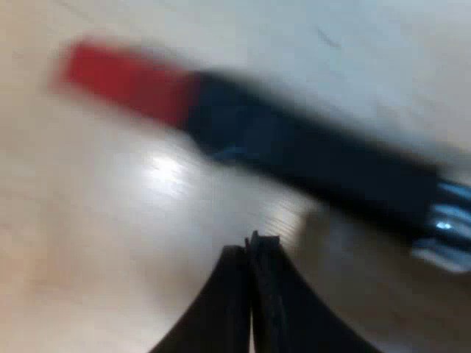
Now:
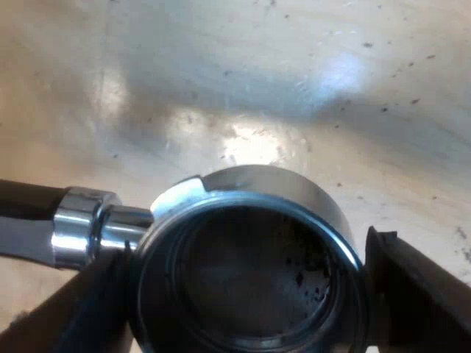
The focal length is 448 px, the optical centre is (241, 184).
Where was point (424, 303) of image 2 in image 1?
on the gripper
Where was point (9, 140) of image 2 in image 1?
[23, 304]
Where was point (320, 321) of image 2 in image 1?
out of view
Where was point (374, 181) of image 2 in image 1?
out of view
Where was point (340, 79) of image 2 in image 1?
out of view
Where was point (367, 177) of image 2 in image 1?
out of view
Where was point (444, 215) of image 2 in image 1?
out of view
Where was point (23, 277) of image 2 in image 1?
out of view
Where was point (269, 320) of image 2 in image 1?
out of view
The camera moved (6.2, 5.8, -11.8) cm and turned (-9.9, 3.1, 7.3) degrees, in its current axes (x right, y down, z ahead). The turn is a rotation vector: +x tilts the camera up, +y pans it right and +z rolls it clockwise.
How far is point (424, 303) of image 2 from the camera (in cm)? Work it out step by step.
Match in image 1: it moves with the camera, so can't triangulate
Depth by eye ≈ 8.6 cm
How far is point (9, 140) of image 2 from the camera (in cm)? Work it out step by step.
Match in image 1: (23, 304)
Lens distortion: small
With the camera's turn undone = (23, 304) rotated by (9.9, -3.1, -7.3) degrees = (13, 254)
Parallax in y = 254 − 140 = 114 px
Pixels from centre = 254 − 184 = 70 px
Depth = (focal length × move down − pixels from centre × move ahead) / parallax = (448 × 5.8 − 70 × (-11.8)) / 114 = (2598.4 − (-826)) / 114 = 3424.4 / 114 = 30.0 cm
